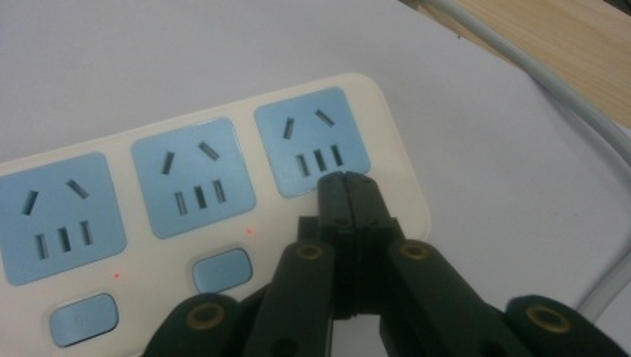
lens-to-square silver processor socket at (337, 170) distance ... Not in frame
distance camera to the end socket at (313, 142) ... 11.3 cm
3D distance between the point at (143, 45) and the point at (122, 112) ... 3.2 cm
the point at (341, 150) distance from the point at (152, 322) ... 8.1 cm
